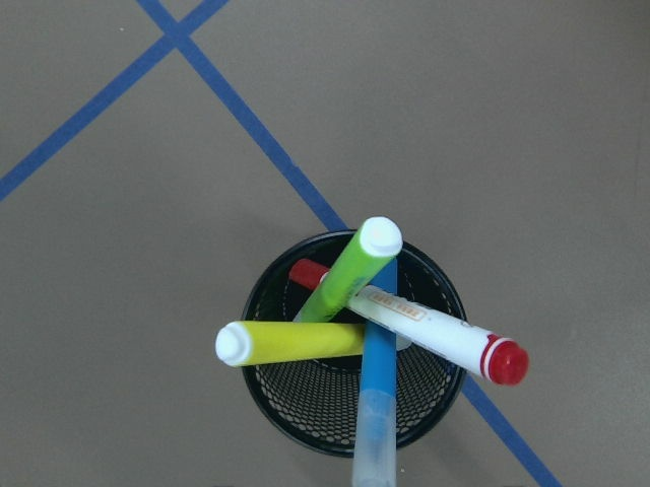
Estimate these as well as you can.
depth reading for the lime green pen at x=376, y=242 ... 16 cm
